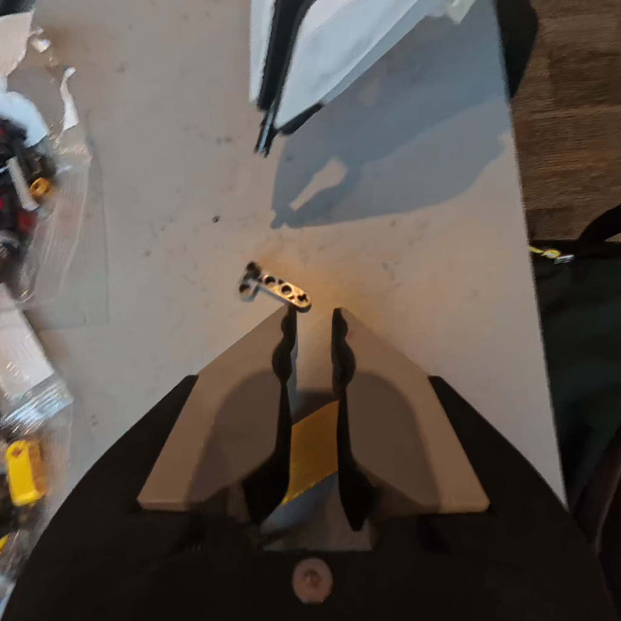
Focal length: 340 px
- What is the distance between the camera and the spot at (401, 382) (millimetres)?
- Roughly 91 mm.
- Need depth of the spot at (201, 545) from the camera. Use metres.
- The camera is 0.058 m from the spot at (201, 545).
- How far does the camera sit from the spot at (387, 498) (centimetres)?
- That's 6.2 cm.
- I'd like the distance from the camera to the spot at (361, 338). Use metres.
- Around 0.109 m.
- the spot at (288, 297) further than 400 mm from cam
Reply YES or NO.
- NO.
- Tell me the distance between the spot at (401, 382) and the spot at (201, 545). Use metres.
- Around 0.060 m.
